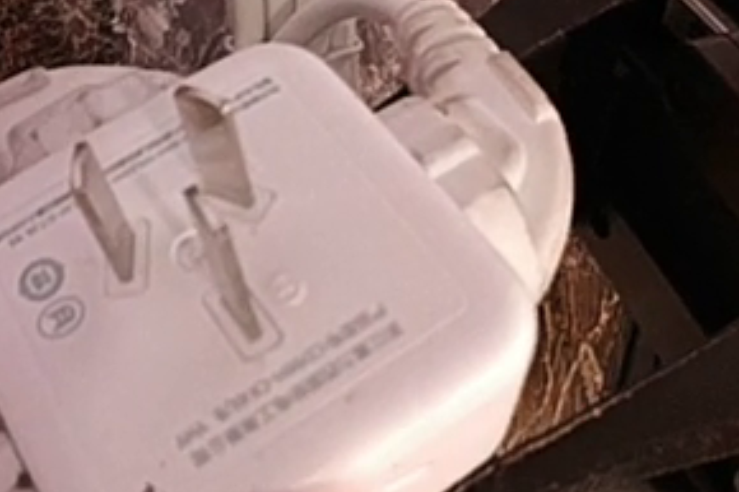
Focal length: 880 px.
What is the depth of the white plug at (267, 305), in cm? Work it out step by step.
Real span ≈ 5.4 cm
Opposite edges: (31, 478), (432, 185)
Span in the image = √((432 - 31)² + (478 - 185)²) = 497 px
Depth = focal length · real span / span in the image = 880 · 5.4 / 497 = 9.6 cm
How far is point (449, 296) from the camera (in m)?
0.092
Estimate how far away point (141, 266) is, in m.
0.095
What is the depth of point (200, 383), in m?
0.089
